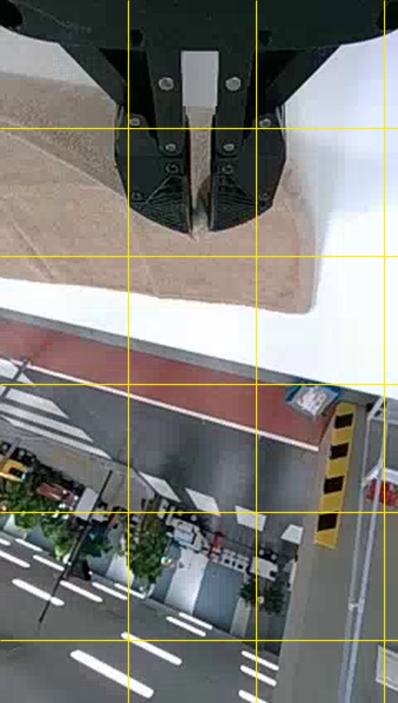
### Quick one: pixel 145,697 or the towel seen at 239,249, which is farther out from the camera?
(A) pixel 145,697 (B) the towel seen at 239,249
A

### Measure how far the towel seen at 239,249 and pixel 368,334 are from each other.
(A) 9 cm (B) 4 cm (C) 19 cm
C

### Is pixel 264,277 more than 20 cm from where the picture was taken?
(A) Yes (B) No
A

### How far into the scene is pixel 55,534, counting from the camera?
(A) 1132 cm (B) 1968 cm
A

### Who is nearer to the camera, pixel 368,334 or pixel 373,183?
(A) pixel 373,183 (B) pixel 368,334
A

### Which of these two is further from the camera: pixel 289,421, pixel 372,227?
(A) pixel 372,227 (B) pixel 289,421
B

